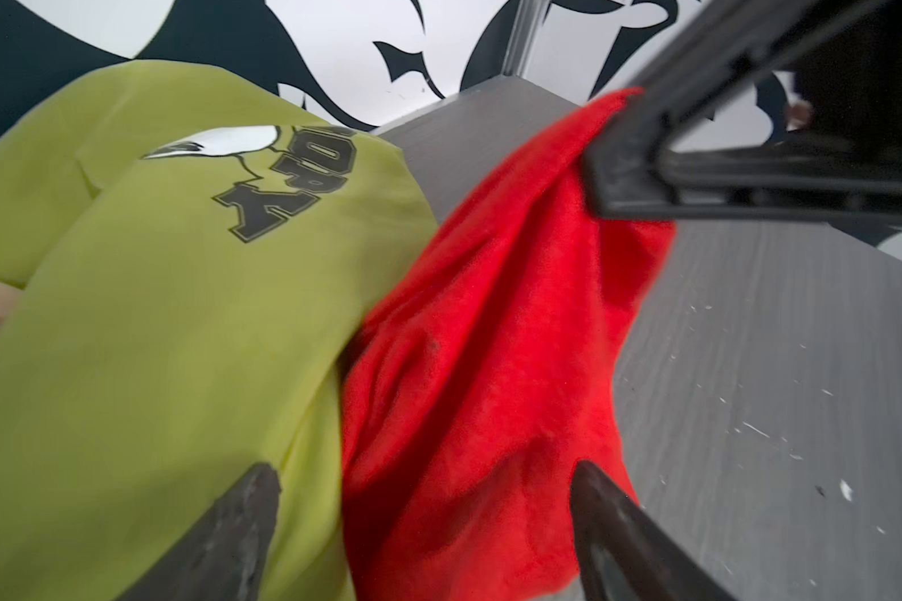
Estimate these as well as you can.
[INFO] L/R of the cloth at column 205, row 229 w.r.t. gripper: left
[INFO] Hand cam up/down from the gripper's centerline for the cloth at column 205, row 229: up
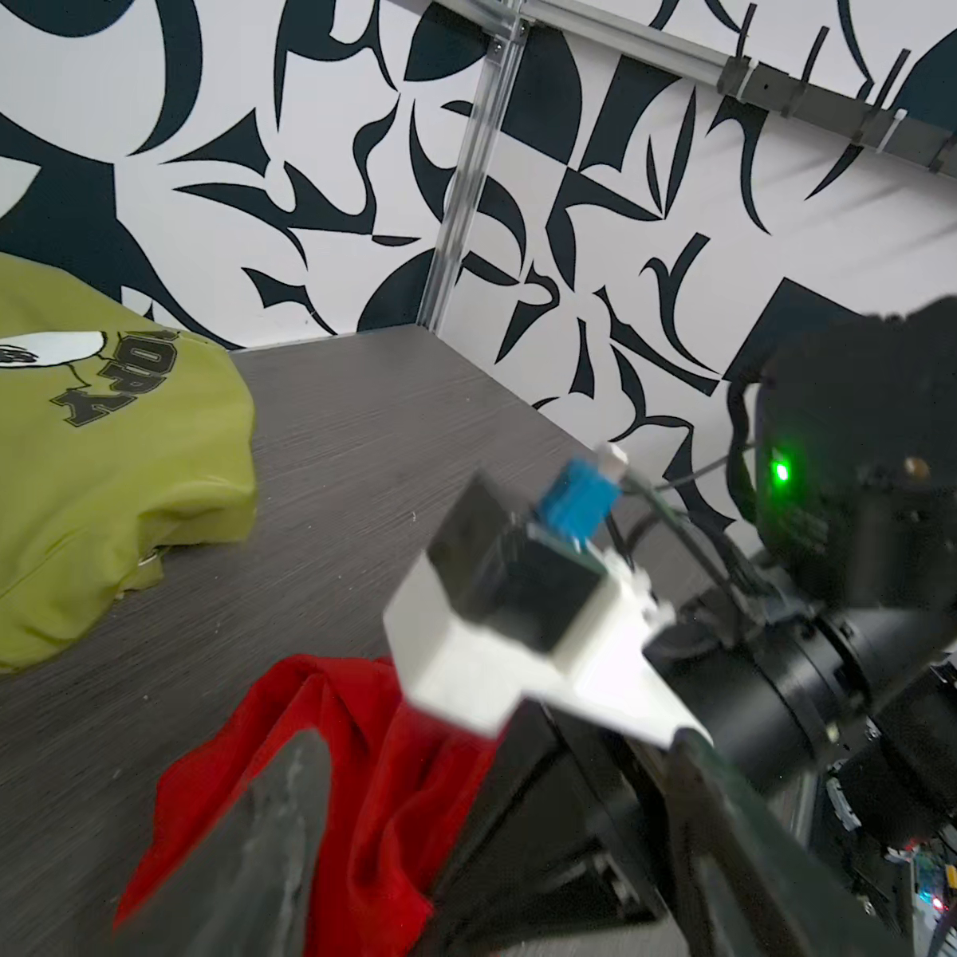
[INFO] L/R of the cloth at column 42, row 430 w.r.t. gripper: left
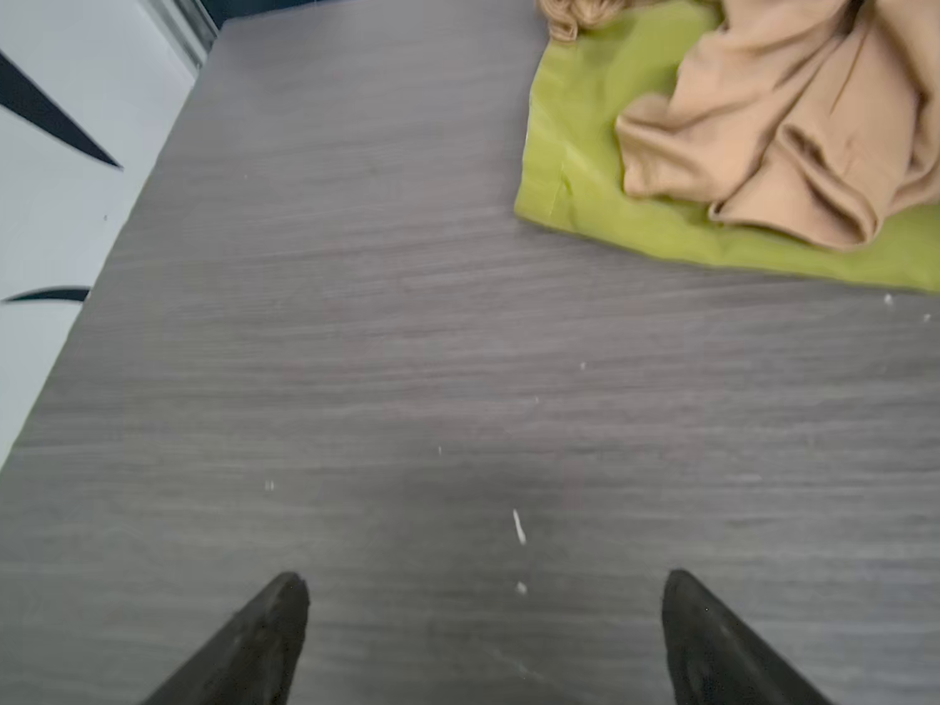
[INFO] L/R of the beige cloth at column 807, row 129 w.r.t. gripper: right
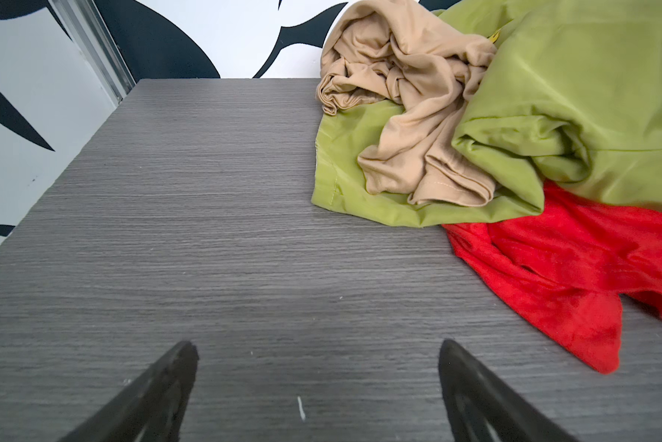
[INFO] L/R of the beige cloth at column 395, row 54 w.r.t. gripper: right
